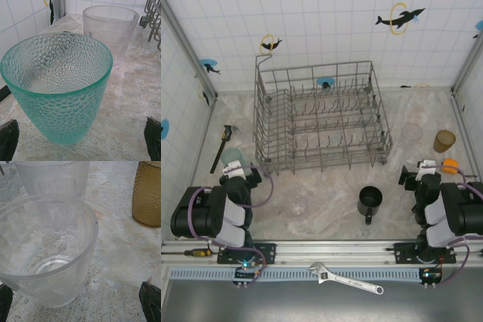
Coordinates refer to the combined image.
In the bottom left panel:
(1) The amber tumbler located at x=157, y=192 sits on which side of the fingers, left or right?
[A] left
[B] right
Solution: B
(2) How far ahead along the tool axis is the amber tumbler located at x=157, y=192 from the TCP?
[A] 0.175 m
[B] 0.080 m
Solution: B
